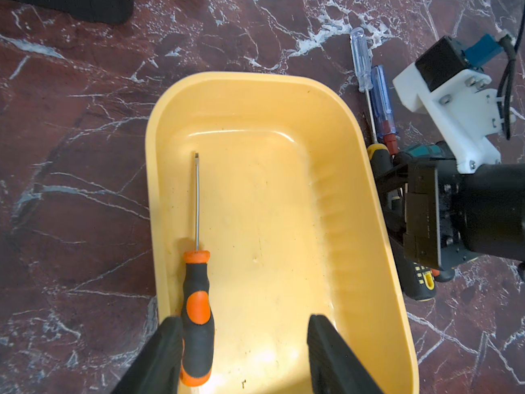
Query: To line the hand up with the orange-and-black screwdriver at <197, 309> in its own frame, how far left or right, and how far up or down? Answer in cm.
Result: 3.1 centimetres to the left, then 7.3 centimetres down
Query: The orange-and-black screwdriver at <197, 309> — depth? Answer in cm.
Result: 18.4 centimetres
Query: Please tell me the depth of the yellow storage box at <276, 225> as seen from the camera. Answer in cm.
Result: 24.0 centimetres
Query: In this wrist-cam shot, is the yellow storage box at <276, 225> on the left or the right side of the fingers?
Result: right
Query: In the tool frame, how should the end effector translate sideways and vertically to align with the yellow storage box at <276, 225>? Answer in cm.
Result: 2.9 centimetres to the right, then 6.0 centimetres down
